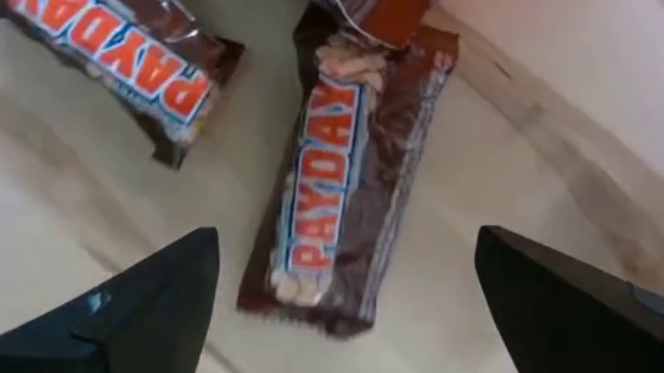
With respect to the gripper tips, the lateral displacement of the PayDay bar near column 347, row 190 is 2 millimeters to the left.
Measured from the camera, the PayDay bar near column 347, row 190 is 126 millimeters away.
